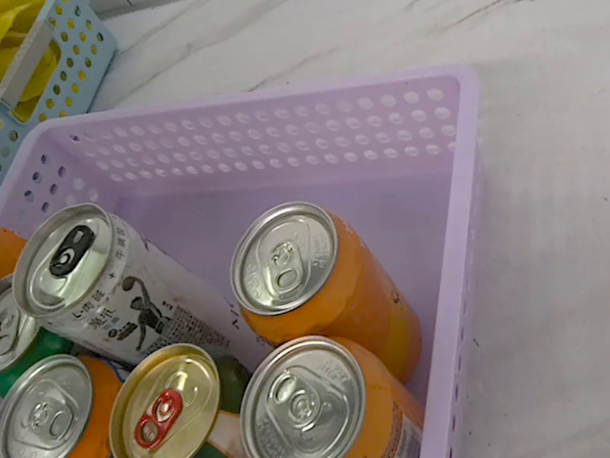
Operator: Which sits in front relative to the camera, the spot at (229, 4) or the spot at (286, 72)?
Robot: The spot at (286, 72)
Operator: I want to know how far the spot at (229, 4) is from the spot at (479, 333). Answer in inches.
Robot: Approximately 16.4 in
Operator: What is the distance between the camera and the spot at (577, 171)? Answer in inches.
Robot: Approximately 14.7 in
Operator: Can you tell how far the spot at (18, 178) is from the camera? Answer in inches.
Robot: Approximately 19.0 in
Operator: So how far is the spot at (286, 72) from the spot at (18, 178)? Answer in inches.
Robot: Approximately 8.4 in
